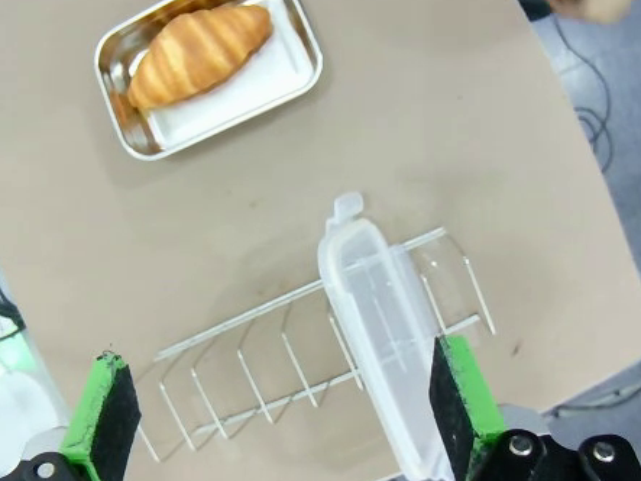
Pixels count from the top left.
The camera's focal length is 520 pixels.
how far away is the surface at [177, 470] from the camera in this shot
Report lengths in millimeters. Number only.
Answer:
514
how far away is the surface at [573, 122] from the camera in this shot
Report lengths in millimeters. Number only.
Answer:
441
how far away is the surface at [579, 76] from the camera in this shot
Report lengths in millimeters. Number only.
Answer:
1248
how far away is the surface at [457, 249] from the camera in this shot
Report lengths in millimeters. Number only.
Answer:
463
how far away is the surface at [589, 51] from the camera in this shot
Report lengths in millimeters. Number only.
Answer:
1236
